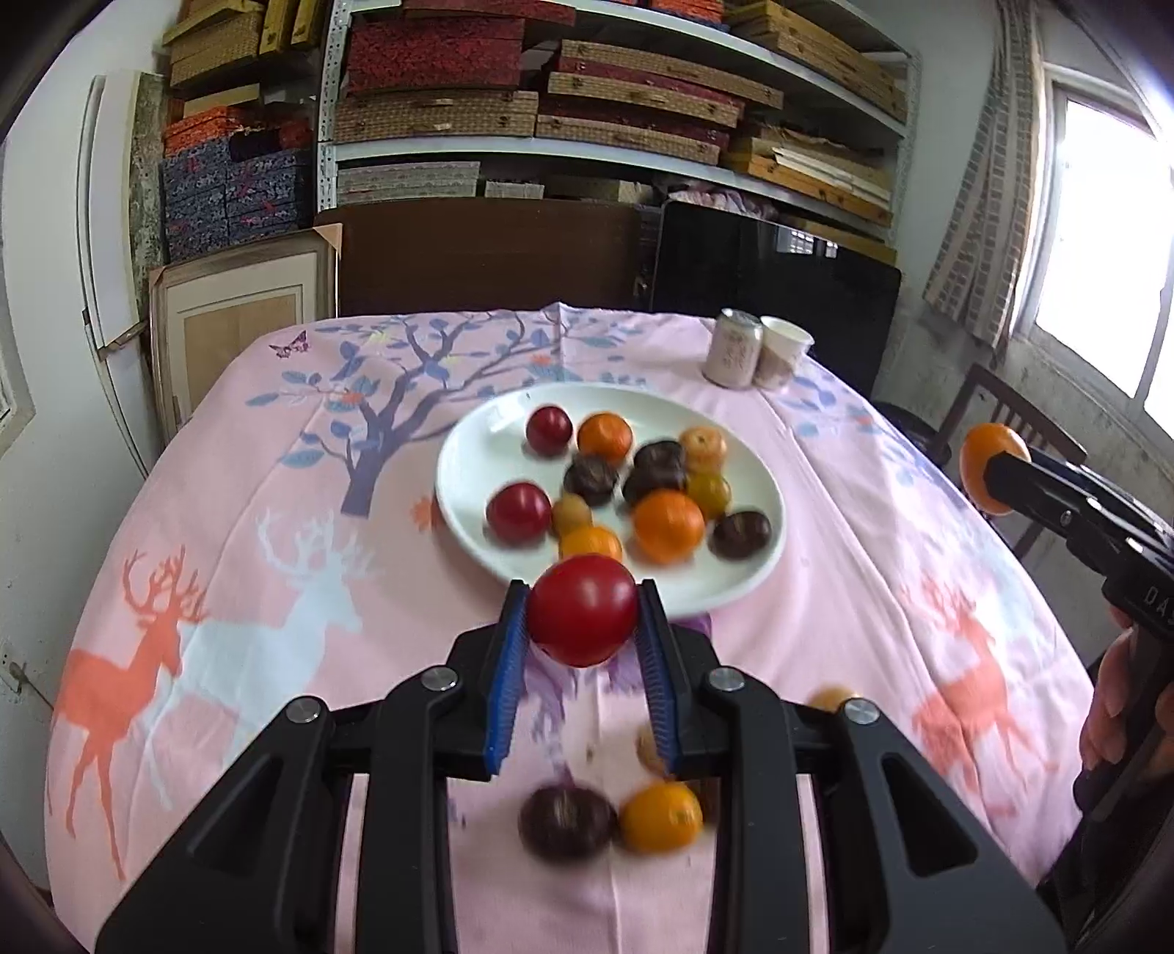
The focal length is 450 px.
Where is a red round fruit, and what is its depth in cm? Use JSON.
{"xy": [582, 618], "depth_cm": 10.5}
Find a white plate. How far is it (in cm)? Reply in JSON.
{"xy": [470, 456], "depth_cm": 33.0}
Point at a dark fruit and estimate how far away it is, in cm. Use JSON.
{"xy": [567, 820], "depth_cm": 15.3}
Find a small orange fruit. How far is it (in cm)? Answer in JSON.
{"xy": [661, 817], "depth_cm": 14.7}
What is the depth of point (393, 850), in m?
0.04
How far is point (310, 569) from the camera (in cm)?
25.3
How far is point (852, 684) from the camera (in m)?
0.23
